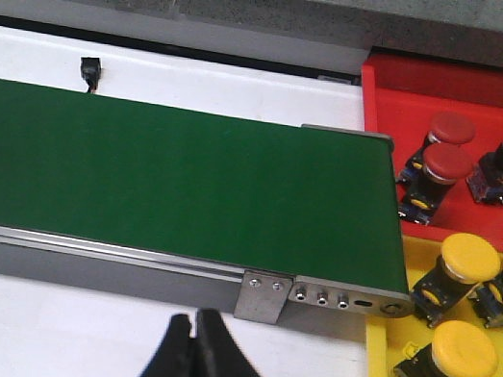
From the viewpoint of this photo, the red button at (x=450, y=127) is 40.2 cm away.
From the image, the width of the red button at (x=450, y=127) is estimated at 3.5 cm.
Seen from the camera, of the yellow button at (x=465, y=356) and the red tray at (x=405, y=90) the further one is the red tray.
